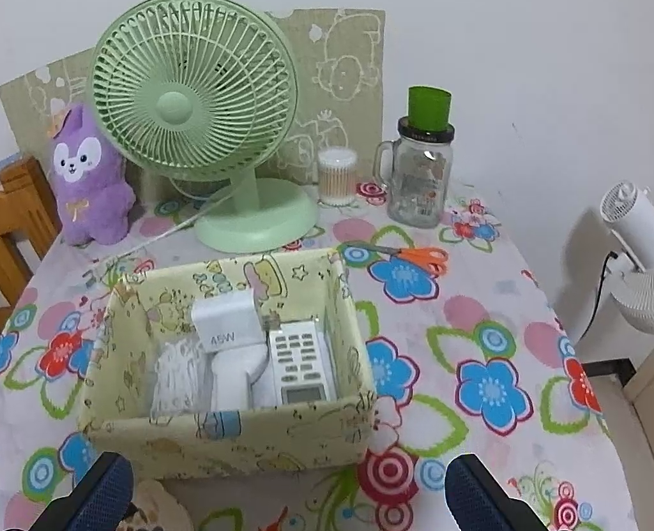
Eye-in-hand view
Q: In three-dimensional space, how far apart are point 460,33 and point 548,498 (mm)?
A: 593 mm
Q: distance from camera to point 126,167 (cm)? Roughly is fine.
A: 58 cm
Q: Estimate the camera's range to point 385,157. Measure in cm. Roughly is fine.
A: 54 cm
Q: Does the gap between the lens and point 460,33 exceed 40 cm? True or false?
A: true
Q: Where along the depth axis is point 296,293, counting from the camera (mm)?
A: 351 mm
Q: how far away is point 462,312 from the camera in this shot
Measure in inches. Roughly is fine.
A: 16 in
